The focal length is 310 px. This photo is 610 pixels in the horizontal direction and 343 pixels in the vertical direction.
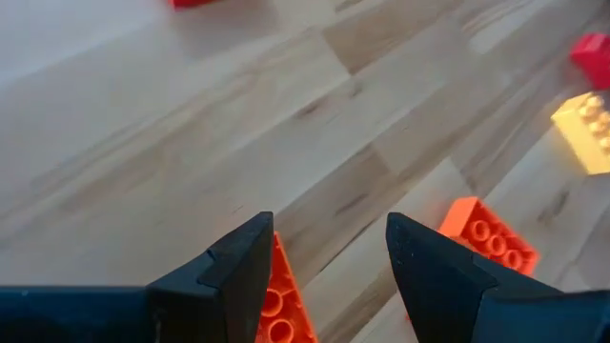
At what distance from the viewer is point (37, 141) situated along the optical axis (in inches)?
6.07

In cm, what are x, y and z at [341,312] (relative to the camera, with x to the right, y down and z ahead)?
(2.1, 8.3, 18.6)

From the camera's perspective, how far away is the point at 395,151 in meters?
0.216

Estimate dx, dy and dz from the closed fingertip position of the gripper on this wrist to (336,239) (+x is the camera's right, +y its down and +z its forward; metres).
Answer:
(0.009, 0.022, 0.083)

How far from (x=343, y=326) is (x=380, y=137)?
124 millimetres

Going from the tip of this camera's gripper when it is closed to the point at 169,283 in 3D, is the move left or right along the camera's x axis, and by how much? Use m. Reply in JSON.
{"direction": "left", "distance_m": 0.037}

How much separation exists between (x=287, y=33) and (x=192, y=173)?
0.366 ft

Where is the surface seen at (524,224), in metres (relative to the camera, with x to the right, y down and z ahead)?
(0.171, 0.039, 0.241)

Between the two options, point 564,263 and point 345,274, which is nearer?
point 345,274

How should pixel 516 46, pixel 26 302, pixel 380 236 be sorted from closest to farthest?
pixel 26 302
pixel 380 236
pixel 516 46

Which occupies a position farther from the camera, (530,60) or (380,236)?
(530,60)

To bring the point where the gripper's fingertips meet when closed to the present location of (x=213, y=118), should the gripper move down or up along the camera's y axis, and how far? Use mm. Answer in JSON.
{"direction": "up", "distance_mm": 52}

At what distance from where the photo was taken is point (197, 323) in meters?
0.047

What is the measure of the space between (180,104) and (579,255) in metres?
0.326

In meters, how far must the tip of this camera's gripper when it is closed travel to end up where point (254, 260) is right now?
0.039

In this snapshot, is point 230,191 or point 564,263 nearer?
point 230,191

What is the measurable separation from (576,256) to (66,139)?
368mm

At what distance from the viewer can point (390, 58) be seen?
227mm

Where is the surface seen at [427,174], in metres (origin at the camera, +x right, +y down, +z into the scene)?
(0.086, 0.000, 0.221)

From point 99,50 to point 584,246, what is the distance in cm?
38.1

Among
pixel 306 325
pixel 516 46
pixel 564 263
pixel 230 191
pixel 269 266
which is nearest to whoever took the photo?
pixel 269 266

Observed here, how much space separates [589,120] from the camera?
0.256m

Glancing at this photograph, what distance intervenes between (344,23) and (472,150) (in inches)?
5.34

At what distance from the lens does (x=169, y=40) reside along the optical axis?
0.595 feet

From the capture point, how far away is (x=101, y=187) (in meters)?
0.159

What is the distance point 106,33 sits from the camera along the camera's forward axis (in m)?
0.172

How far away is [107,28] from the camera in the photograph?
17.2cm
